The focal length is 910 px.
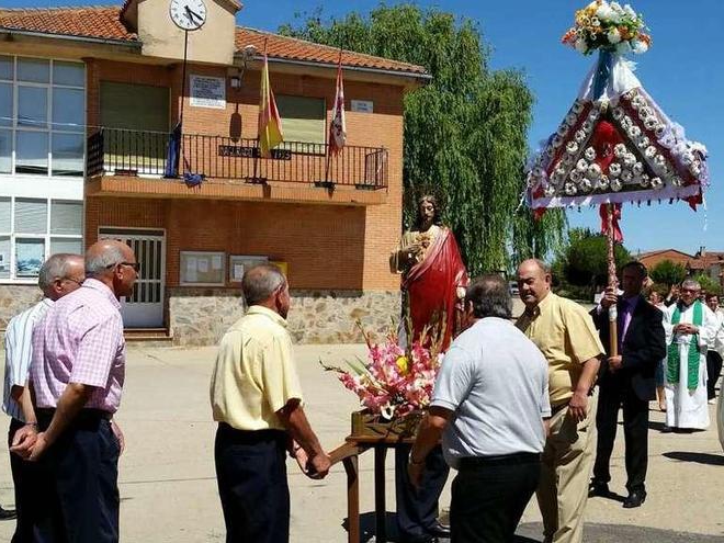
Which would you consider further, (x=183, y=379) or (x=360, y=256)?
(x=360, y=256)

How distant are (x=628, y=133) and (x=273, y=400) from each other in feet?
13.7

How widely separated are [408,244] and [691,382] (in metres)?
5.92

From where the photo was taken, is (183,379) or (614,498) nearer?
(614,498)

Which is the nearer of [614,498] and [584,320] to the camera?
[584,320]

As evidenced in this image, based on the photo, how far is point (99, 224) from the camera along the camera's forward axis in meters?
22.2

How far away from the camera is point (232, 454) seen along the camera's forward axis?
443 centimetres

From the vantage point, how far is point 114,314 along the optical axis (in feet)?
14.9

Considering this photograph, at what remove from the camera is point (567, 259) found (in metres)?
56.1

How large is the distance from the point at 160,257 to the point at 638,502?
17435 millimetres

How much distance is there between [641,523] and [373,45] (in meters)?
26.1

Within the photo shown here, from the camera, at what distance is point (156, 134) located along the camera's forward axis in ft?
74.8

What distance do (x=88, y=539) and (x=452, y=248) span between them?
3.54 metres

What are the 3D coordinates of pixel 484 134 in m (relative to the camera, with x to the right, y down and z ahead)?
(4.05, -4.54, 29.86)

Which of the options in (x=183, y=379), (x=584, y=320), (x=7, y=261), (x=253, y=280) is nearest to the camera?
(x=253, y=280)

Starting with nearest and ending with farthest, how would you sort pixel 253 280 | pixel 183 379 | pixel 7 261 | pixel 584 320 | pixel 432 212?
pixel 253 280, pixel 584 320, pixel 432 212, pixel 183 379, pixel 7 261

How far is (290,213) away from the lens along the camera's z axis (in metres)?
23.7

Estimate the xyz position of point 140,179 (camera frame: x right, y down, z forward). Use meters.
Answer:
(-5.14, -2.14, 21.32)

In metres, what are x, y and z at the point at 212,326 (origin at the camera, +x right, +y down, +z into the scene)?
(-3.71, 1.36, 22.67)

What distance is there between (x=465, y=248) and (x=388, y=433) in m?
24.6

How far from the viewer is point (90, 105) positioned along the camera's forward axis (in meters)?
22.2

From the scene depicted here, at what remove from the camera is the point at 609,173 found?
7.24 meters

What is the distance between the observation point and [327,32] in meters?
32.3
